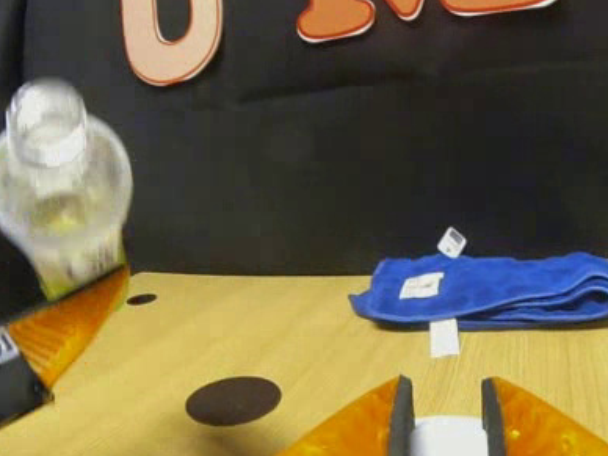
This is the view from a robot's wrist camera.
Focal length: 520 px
### Is it the case that the spot at (x=466, y=256) lies farther from the camera than the blue cloth seen at (x=491, y=287)? Answer yes or no.
Yes

### distance from the blue cloth seen at (x=491, y=287) to the dark round coaster seen at (x=234, y=400) in mm? Just the number.
302

### From where this photo was taken, how far away is the dark round coaster seen at (x=234, y=400) in mm? Just the number.
446

### What's the camera's distance to the spot at (x=425, y=322) in mm? Just the number.
523

### So how far away from us is the spot at (x=560, y=25) in this picture in mm? Just the number.
471

### From where this photo was taken, how far away is the spot at (x=207, y=386) in mm? Just the number.
482

### Find the distance between the spot at (x=541, y=334) and the camera. I need it in mm. Just the number.
443

